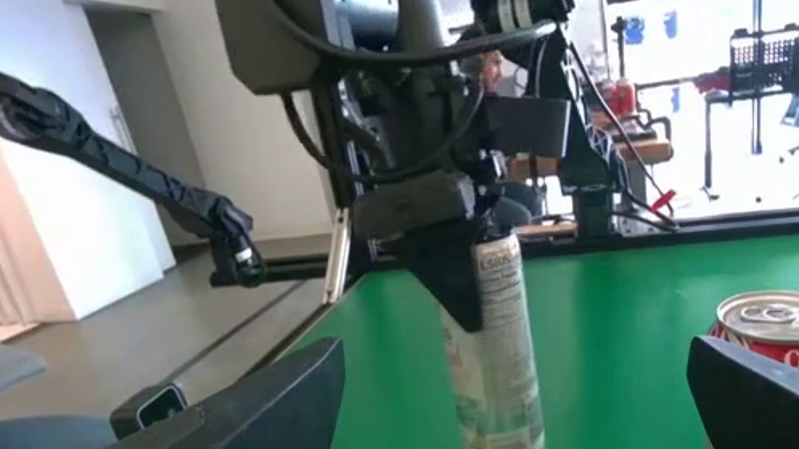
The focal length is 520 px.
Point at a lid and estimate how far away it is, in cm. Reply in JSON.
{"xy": [769, 316], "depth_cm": 22.8}
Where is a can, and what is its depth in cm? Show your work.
Position in the image: (491, 361)
Edges: (448, 360), (532, 349)
Size in the image = sqrt((532 - 448)^2 + (360 - 349)^2) = 85 px
Physical size: about 5.4 cm
Depth = focal length * physical size / size in the image = 520 * 5.4 / 85 = 33.0 cm
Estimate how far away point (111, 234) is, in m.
3.592
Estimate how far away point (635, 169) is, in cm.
79.6
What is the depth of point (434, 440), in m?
0.404
